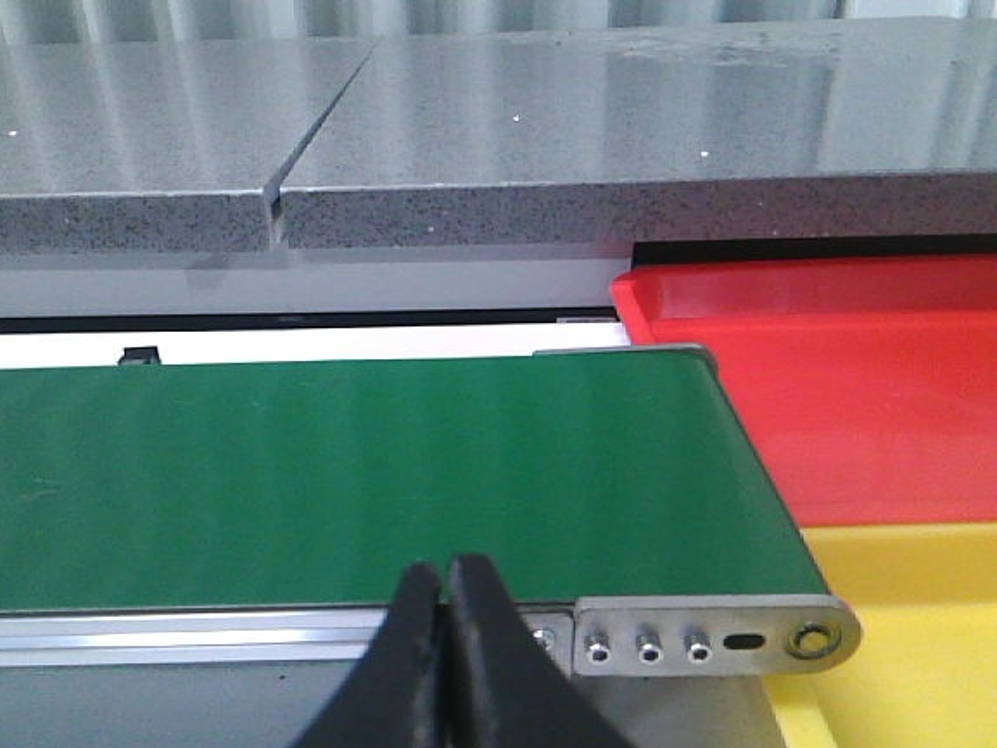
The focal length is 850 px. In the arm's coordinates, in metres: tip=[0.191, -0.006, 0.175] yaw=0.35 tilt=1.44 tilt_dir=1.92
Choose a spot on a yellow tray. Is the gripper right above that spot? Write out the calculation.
Yellow tray: pixel (890, 733)
Going straight down, the gripper lands: below the picture
Gap right in the picture ~ 0.142 m
Gap up in the picture ~ 0.113 m
Picture right, in the arm's axes = (cos(yaw), sin(yaw)) = (cos(0.35), sin(0.35)) = (0.939, 0.343)
Picture up, in the arm's axes = (-sin(yaw), cos(yaw)) = (-0.343, 0.939)
Move = gap right * picture right + gap up * picture up = 0.142 * (0.939, 0.343) + 0.113 * (-0.343, 0.939) = (0.095, 0.155) m
Goal = tip + move = (0.191, -0.006) + (0.095, 0.155) = (0.286, 0.149) m
Length of the move = sqrt(0.095**2 + 0.155**2) = 0.182 m
Lined up (within 0.02 m)? 0.182 >= 0.02, so no
